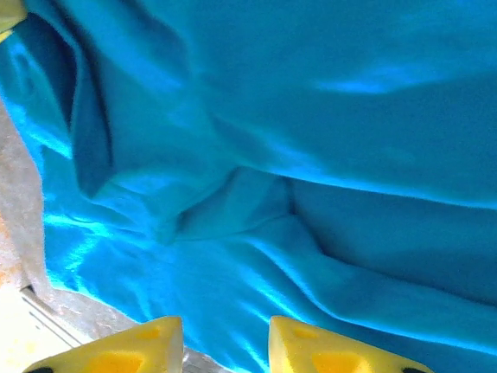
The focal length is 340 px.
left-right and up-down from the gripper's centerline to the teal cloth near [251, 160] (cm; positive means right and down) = [+1, -3]
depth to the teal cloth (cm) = 12
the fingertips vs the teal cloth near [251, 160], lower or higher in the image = lower
